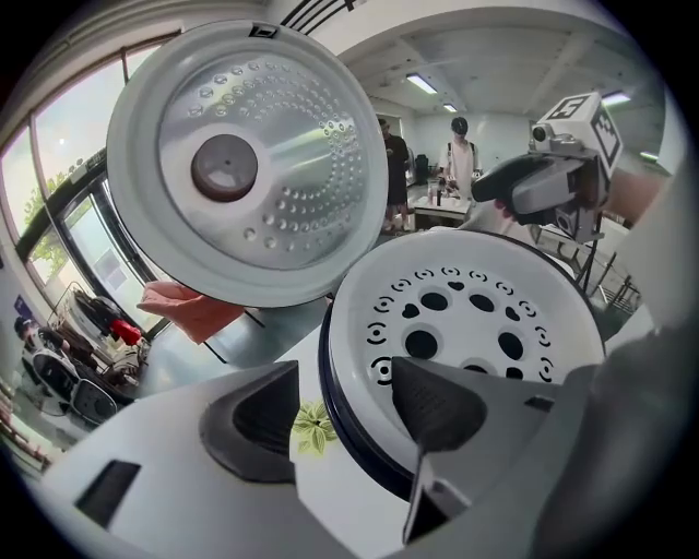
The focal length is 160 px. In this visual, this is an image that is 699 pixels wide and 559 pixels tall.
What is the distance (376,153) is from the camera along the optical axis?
0.173 metres

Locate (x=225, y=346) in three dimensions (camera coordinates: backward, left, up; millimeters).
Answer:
(-1342, 1164, -662)

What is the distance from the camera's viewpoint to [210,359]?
1235mm

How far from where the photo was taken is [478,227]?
0.799 metres

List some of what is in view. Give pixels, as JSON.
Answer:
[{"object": "tray", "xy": [482, 316]}]

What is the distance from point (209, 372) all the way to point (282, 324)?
2.784 feet

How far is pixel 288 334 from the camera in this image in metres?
1.336

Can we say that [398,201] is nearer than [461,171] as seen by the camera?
No

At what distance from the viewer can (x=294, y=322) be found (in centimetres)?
142.9

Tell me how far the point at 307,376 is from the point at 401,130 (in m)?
6.855

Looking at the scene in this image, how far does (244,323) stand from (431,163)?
6719 millimetres

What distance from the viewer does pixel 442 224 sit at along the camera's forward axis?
1.680 m

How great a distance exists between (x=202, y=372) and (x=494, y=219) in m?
2.548

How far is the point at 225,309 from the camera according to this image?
1.163m

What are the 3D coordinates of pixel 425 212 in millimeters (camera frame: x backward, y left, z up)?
(-1628, -888, 736)

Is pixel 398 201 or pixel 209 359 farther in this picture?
pixel 398 201

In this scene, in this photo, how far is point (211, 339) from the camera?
4.749 ft
